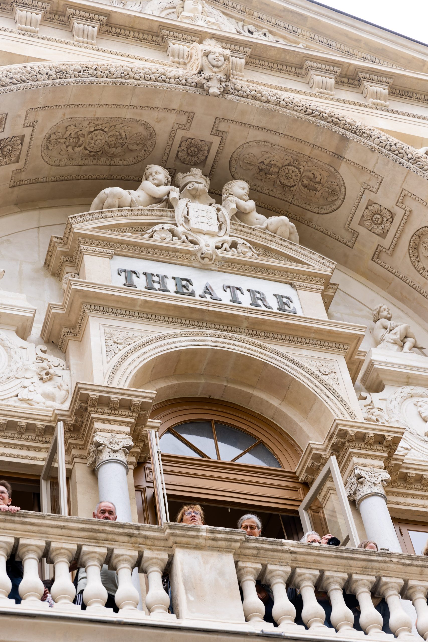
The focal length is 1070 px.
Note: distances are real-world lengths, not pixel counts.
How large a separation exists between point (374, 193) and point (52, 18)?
16.2 feet

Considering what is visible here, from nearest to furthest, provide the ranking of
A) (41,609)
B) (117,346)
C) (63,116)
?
(41,609) < (117,346) < (63,116)

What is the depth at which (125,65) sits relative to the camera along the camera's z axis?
1377 cm

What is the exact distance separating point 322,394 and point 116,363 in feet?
7.54

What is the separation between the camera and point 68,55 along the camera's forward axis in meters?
14.0

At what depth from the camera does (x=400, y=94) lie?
15781 millimetres

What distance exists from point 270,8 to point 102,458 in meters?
8.60

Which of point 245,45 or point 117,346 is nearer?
point 117,346

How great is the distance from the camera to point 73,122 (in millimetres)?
13672

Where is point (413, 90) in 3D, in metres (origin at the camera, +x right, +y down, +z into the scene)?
(2.94, -3.39, 15.80)

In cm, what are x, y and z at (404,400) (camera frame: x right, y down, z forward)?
(224, 94, 1260)

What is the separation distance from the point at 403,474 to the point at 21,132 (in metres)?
6.20

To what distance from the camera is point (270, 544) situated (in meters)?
7.69

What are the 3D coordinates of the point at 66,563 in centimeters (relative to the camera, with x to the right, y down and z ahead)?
(-99, 163, 722)

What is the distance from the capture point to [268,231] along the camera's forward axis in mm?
13859

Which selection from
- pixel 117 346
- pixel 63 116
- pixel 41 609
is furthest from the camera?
pixel 63 116

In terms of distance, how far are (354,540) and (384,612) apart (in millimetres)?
1731

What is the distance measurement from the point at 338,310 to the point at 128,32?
4.80 meters

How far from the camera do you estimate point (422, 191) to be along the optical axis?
560 inches

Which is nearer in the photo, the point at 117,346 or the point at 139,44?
the point at 117,346

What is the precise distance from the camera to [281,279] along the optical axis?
43.3 ft

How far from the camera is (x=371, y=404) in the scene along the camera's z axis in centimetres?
1239

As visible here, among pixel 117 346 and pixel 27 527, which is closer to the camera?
pixel 27 527
